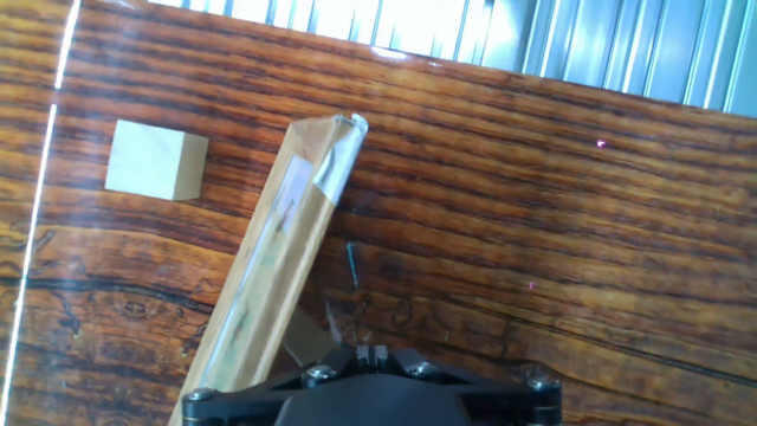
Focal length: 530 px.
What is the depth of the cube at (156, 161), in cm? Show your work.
Real size ≈ 5.7 cm
Edges: (150, 196), (163, 128)
Apparent size = √((163 - 150)² + (196 - 128)²) = 69 px
Depth = focal length × real size / apparent size = 530 × 5.7 / 69 = 43.8 cm
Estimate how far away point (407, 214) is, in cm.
51.0
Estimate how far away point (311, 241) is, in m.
0.260
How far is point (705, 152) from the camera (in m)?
0.507
